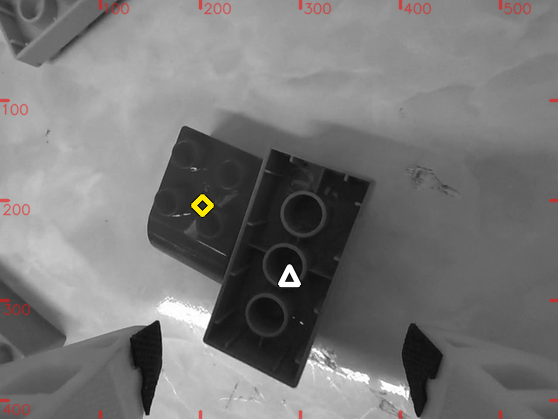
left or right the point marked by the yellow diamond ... left
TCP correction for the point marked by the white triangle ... 0.3 cm right and 1.0 cm up
